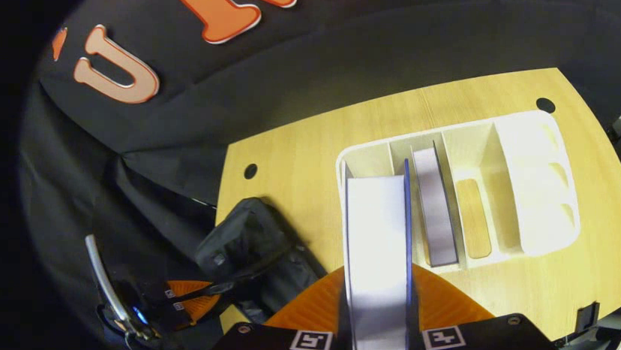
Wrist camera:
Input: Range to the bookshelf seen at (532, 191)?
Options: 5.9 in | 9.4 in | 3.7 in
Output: 9.4 in
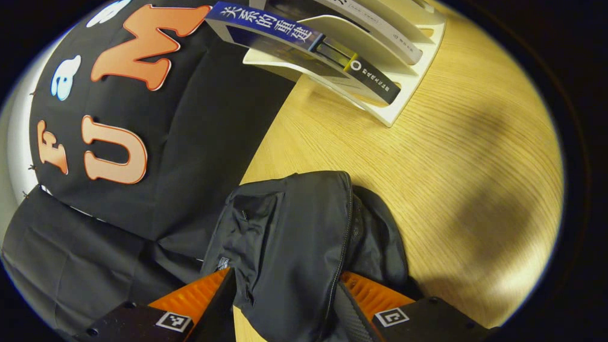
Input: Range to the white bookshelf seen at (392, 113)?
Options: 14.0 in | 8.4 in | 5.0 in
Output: 8.4 in
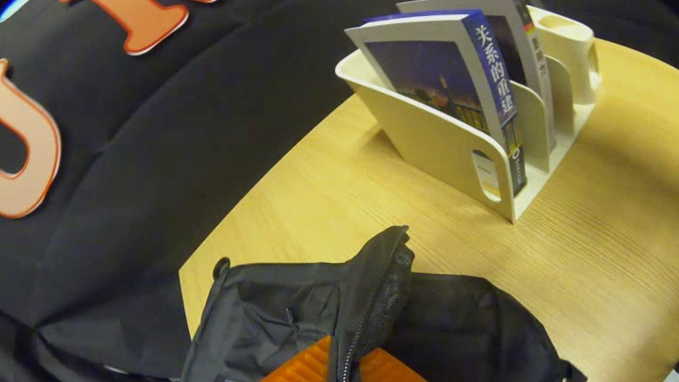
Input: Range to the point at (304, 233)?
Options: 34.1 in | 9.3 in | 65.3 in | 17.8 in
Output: 17.8 in
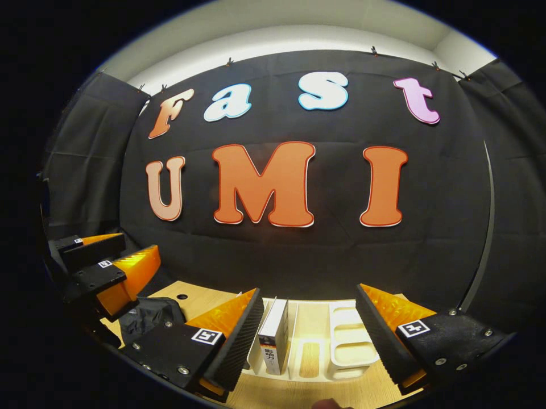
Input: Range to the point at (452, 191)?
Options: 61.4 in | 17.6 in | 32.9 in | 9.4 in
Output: 17.6 in
